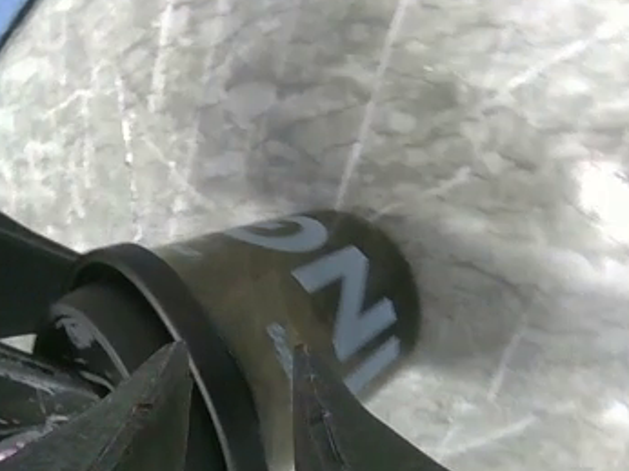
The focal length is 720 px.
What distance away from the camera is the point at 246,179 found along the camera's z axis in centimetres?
28.3

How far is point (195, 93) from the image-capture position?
29.0 cm

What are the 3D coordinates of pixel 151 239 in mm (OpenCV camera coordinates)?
(-79, 2, 342)

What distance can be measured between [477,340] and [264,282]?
0.260 feet

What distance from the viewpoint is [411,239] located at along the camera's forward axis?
0.780ft

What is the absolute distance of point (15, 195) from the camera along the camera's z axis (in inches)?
16.99

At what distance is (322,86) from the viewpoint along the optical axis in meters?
0.245

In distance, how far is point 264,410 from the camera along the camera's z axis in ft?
0.559

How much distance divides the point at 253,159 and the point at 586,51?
13.1 centimetres

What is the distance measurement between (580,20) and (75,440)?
15.7cm

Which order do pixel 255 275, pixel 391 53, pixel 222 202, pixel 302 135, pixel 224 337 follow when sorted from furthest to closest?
pixel 222 202 → pixel 302 135 → pixel 391 53 → pixel 255 275 → pixel 224 337

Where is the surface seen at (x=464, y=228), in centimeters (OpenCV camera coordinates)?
(4.6, -0.2, 22.3)

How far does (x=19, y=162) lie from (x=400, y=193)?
0.893 ft

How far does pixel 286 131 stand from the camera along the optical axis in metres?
0.262

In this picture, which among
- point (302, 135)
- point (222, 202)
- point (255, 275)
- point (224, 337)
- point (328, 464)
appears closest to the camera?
point (328, 464)

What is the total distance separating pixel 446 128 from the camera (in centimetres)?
21.8

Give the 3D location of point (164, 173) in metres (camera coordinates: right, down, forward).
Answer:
(-0.068, -0.028, 0.319)

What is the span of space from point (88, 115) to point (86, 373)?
0.638ft

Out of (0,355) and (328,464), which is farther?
(0,355)

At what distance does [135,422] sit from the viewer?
97mm

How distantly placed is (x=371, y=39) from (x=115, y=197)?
178 millimetres

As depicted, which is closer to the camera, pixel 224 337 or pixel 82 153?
pixel 224 337

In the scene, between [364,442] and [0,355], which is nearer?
[364,442]
